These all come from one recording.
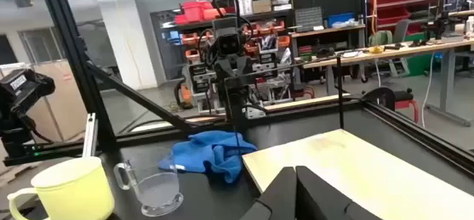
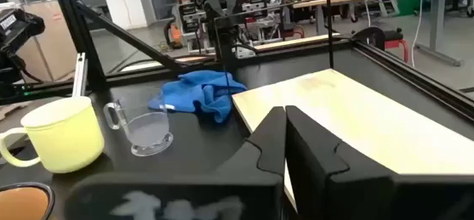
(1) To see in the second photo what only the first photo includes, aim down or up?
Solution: up
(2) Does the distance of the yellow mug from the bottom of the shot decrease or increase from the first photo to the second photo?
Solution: increase
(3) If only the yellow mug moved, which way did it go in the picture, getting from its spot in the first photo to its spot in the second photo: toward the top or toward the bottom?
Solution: toward the top
